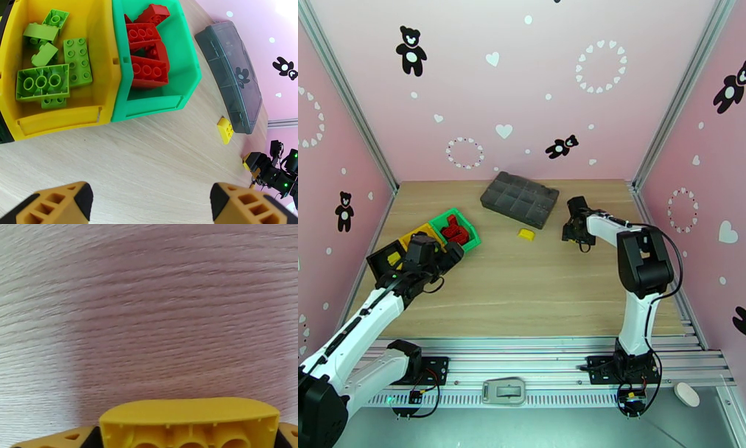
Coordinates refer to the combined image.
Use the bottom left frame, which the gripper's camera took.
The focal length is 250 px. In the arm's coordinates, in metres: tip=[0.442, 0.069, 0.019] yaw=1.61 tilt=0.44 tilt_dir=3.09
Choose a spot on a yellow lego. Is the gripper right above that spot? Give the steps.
Yellow lego: at (188, 438)
Where the gripper would land: (187, 439)
Offset right in the picture ~ 0.000 m
Offset up in the picture ~ 0.008 m
Picture right, in the arm's axes = (cos(yaw), sin(yaw)) = (cos(1.61), sin(1.61)) = (-0.039, 0.999)
Picture up, in the arm's axes = (-sin(yaw), cos(yaw)) = (-0.999, -0.039)
Move = offset right * picture right + offset up * picture up = 0.000 * (-0.039, 0.999) + 0.008 * (-0.999, -0.039) = (-0.008, 0.000) m
Target = tip + move = (0.442, 0.069) + (-0.008, 0.000) = (0.434, 0.069) m
Distance to move = sqrt((-0.008)**2 + 0.000**2) = 0.008 m
Lined up (within 0.02 m)? 0.008 < 0.02, so yes
